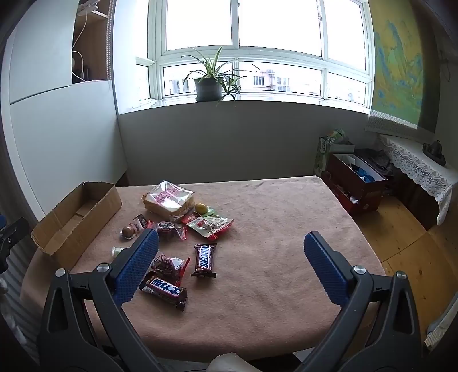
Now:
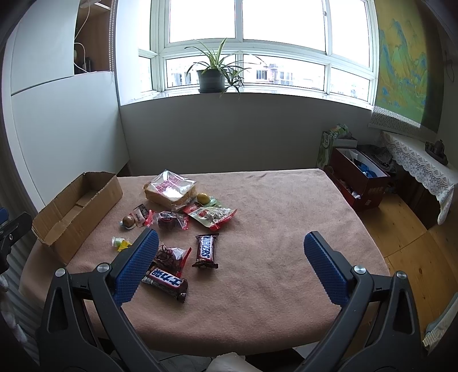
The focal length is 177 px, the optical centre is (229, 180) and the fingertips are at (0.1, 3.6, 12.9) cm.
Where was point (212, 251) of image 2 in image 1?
[210, 261]
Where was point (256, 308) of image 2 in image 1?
[254, 315]
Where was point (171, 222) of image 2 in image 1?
[170, 233]
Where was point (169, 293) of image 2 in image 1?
[169, 302]
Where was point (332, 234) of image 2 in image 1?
[329, 241]
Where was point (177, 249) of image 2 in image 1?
[176, 259]
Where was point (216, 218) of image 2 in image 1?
[214, 228]
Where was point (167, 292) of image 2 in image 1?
[166, 301]
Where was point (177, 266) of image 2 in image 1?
[176, 276]
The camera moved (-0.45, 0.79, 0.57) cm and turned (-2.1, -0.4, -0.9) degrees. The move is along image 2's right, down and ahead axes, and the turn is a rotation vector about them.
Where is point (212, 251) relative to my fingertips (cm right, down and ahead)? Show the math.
Same point in image 1: (210, 261)
Lens distortion: small
With the camera's turn undone = (210, 261) rotated by (2.1, 0.4, 0.9) degrees = (210, 253)
Shift in x = 210 - 212 = -2 px, too small to triangulate
Depth by eye ≈ 25.9 cm
Right of the camera ≈ -2.7 cm
Down from the camera ≈ 11.1 cm
From the fingertips = (right, down, depth) - fingertips = (-2.7, 11.1, 25.9) - (0.1, 3.6, 12.9) = (-2.8, 7.5, 13.0) cm
Between the fingers? no
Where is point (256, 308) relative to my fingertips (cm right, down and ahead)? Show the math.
Same point in image 1: (254, 315)
Lens distortion: too large to triangulate
Depth by eye ≈ 19.1 cm
Right of the camera ≈ 3.6 cm
Down from the camera ≈ 17.4 cm
From the fingertips = (right, down, depth) - fingertips = (3.6, 17.4, 19.1) - (0.1, 3.6, 12.9) = (3.5, 13.8, 6.2) cm
Between the fingers? no
